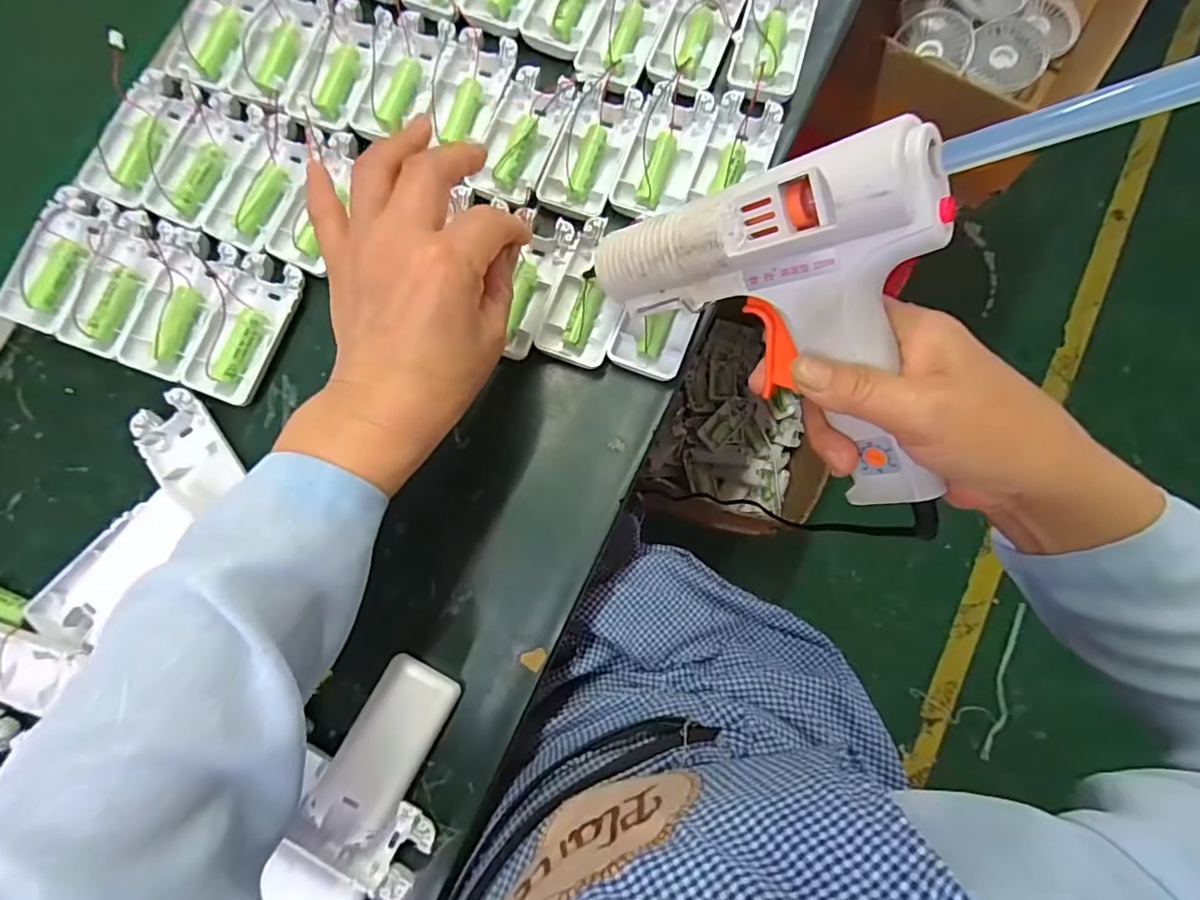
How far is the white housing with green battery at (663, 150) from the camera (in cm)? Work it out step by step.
Endpoints: (674, 82), (623, 213)
Physical size ≈ 9.3 cm
Apparent size = sqrt((674 - 623)^2 + (213 - 82)^2) = 141 px
Focal length ≈ 570 px
Depth = focal length * physical size / apparent size = 570 * 9.3 / 141 = 37.6 cm
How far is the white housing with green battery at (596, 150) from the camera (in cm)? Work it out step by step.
Endpoints: (630, 87), (573, 218)
Physical size ≈ 9.5 cm
Apparent size = sqrt((630 - 573)^2 + (218 - 87)^2) = 143 px
Depth = focal length * physical size / apparent size = 570 * 9.5 / 143 = 37.9 cm
